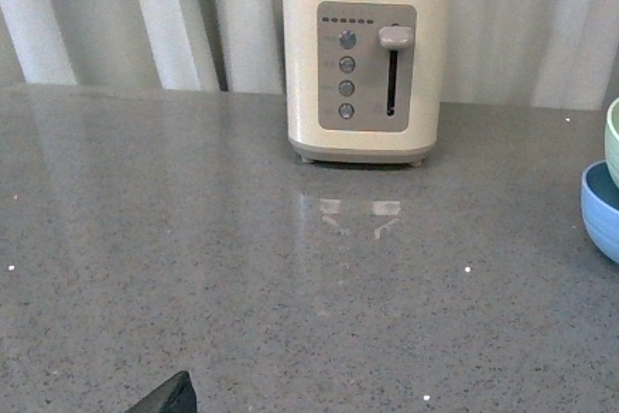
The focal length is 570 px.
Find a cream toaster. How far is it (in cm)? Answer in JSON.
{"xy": [365, 10], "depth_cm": 47.3}
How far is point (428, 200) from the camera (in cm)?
52.0
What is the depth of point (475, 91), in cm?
78.1
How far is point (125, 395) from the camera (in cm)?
29.8
